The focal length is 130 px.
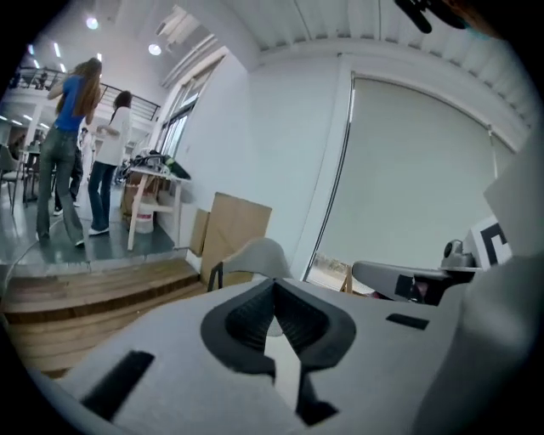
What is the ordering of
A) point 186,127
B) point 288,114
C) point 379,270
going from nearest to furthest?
point 379,270 < point 288,114 < point 186,127

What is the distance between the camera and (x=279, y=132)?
935 mm

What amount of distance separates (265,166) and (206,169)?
81.3 cm

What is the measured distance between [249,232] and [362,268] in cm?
92.5

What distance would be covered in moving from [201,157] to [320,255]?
1727mm

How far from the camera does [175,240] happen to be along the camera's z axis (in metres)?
1.236

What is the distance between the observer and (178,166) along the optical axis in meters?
1.272

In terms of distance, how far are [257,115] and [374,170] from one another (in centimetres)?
113.0

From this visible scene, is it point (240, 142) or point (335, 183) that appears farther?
point (240, 142)

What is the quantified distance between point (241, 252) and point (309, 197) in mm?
595

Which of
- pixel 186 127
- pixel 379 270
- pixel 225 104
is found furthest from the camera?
pixel 186 127

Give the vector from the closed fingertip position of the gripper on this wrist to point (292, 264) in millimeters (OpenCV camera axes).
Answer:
(139, 280, 734)

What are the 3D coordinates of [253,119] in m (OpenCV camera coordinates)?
(-0.171, -0.942, 1.063)

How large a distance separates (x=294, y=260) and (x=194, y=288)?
99.4 cm

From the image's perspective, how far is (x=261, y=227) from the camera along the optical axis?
3.178 feet

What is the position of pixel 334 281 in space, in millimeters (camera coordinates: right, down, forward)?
(581, 604, 1037)

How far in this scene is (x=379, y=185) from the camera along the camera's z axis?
30.87 inches

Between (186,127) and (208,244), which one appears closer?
(208,244)

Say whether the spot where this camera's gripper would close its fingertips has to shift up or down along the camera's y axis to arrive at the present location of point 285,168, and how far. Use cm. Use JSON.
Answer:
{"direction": "up", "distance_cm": 40.4}

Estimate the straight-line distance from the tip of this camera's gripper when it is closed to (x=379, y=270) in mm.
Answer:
112

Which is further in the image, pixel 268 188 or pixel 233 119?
pixel 233 119

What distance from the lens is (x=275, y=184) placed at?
935 mm

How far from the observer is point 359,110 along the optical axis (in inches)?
31.97

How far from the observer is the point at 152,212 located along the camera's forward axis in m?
1.310

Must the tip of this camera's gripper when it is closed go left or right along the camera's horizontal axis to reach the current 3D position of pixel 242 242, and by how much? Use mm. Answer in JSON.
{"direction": "left", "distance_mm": 245}

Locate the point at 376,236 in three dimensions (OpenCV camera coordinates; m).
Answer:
(0.775, 0.151, 0.789)

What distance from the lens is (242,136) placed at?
1111 millimetres
